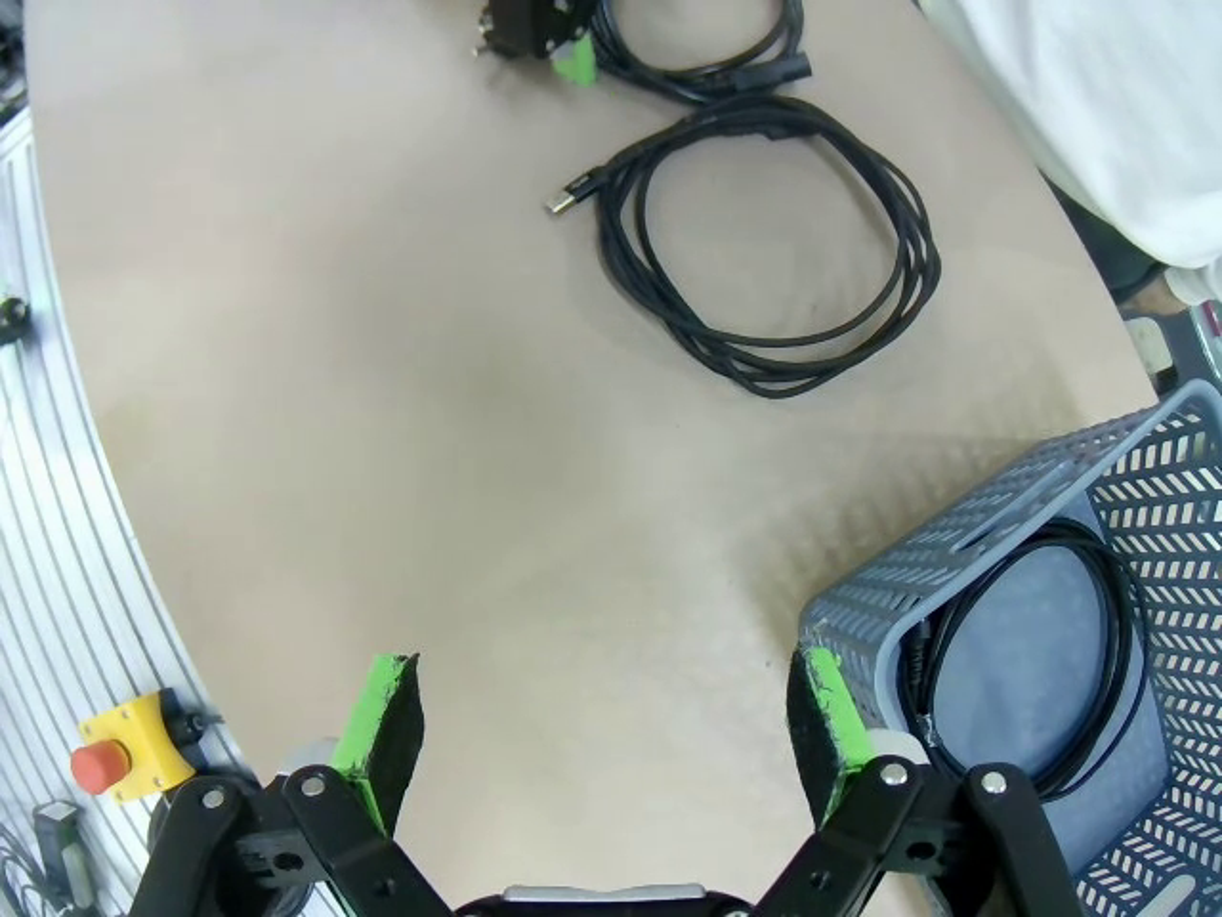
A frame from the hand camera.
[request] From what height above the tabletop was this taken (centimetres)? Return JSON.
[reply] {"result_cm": 34.1}
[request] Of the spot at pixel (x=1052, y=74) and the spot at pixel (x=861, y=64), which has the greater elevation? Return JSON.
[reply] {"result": "spot at pixel (x=1052, y=74)"}
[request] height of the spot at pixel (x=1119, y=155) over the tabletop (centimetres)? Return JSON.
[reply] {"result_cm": 5.8}
